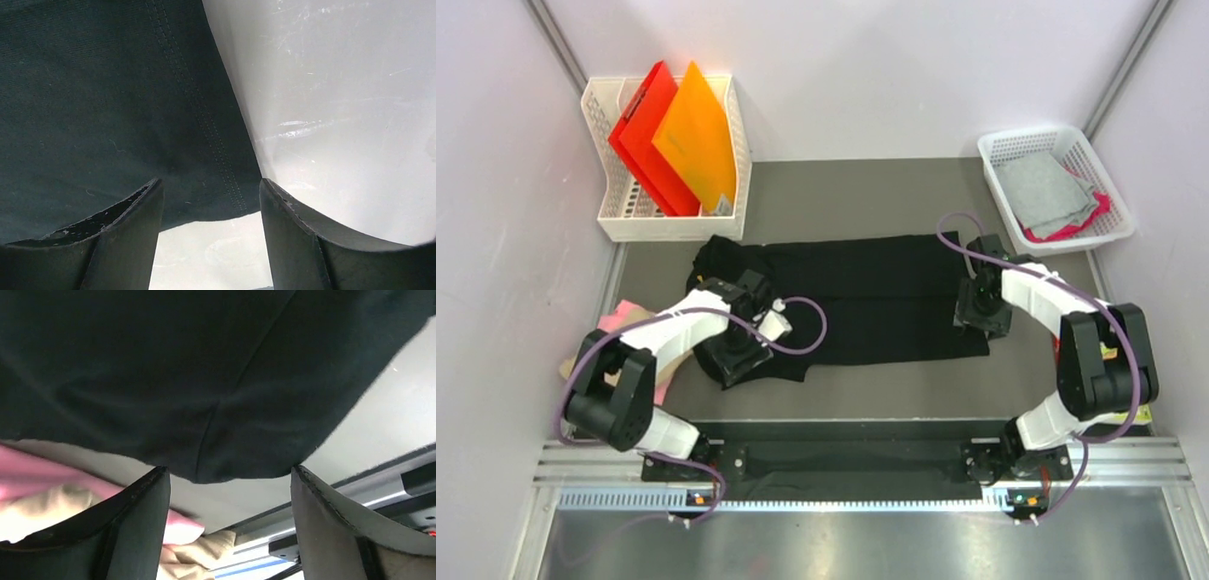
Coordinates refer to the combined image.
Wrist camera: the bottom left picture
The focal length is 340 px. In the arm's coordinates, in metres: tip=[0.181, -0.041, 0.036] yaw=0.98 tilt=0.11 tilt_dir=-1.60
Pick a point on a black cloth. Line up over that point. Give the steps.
Black cloth: at (170, 344)
Where the gripper would land: (229, 459)
Gap right in the picture: about -0.020 m
Gap up in the picture: about 0.057 m
Picture right, in the arm's axes = (cos(yaw), sin(yaw)) = (cos(0.98), sin(0.98)) = (0.557, 0.830)
Picture up, in the arm's axes = (-sin(yaw), cos(yaw)) = (-0.830, 0.557)
Move = gap right * picture right + gap up * picture up = -0.020 * (0.557, 0.830) + 0.057 * (-0.830, 0.557) = (-0.058, 0.015) m
Goal = tip + move = (0.181, -0.041) + (-0.058, 0.015) = (0.123, -0.026) m
Length of the move = sqrt((-0.058)^2 + 0.015^2) = 0.060 m
Lined up before the move (within 0.02 m)? 0.060 >= 0.02, so no
